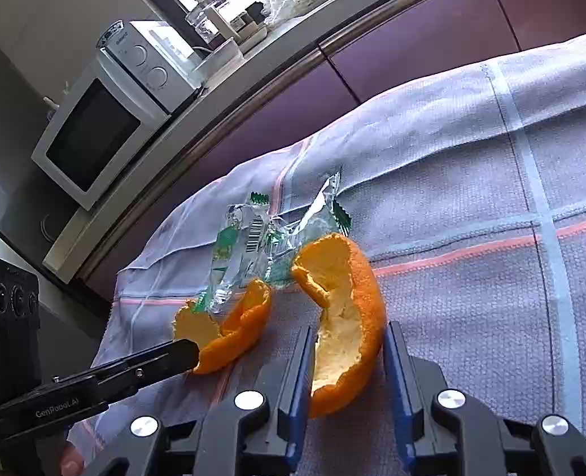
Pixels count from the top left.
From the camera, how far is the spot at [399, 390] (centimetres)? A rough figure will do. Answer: 8 cm.
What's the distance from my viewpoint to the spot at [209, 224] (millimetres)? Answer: 321 mm.
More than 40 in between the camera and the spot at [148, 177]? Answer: No.
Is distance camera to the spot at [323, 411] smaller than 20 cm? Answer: Yes.
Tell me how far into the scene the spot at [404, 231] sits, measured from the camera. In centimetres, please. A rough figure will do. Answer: 16 cm.
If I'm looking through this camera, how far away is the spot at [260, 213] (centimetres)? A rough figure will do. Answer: 20 cm.
